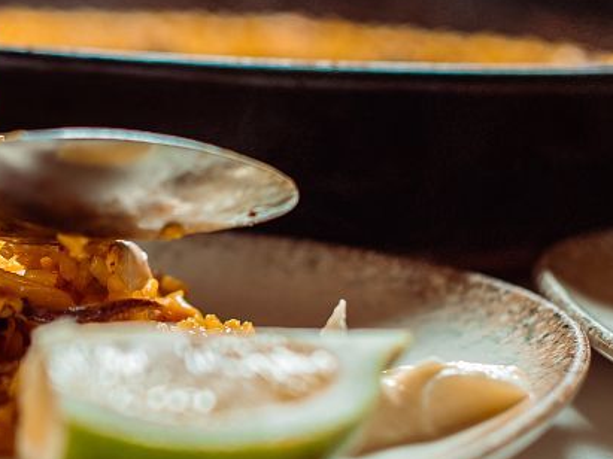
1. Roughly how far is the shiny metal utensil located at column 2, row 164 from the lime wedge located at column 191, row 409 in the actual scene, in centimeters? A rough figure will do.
6
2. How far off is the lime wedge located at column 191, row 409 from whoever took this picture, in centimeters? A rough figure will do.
30
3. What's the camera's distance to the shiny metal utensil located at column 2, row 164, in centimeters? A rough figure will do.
34
